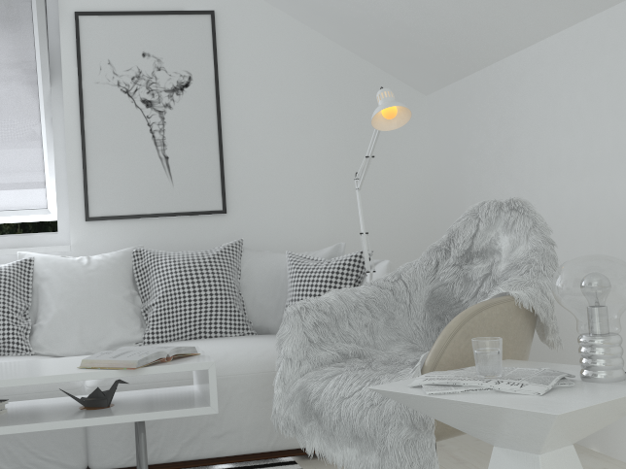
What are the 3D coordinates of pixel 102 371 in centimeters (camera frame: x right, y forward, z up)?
(-63, 258, -41)

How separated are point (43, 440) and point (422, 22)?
94.5 inches

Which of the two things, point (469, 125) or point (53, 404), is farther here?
point (469, 125)

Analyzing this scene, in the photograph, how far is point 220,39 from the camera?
14.7 ft

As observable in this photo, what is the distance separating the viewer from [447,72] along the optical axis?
14.1 feet

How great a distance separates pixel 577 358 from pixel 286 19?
2.29 metres

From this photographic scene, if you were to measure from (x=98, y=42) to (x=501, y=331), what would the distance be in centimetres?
279

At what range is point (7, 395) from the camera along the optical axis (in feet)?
10.4

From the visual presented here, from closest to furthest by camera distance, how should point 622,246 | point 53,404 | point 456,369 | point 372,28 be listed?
point 456,369 < point 53,404 < point 622,246 < point 372,28

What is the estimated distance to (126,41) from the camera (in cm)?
435

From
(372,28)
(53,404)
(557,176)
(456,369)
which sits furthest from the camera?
(372,28)

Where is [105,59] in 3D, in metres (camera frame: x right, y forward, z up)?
(-1.06, 4.32, 0.89)

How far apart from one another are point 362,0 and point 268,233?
4.23ft

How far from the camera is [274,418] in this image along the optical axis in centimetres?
264

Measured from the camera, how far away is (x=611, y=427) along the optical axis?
3.28 metres

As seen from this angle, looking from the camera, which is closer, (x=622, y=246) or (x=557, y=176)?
(x=622, y=246)

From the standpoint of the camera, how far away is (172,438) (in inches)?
130

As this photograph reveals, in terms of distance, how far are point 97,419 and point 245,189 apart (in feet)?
6.89

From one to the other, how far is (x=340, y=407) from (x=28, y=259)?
2044mm

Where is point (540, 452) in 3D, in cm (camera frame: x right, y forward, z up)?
(48, 188, -46)

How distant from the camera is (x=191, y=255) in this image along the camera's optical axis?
3967 mm

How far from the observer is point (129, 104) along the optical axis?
4.34m

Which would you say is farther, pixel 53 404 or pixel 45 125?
pixel 45 125
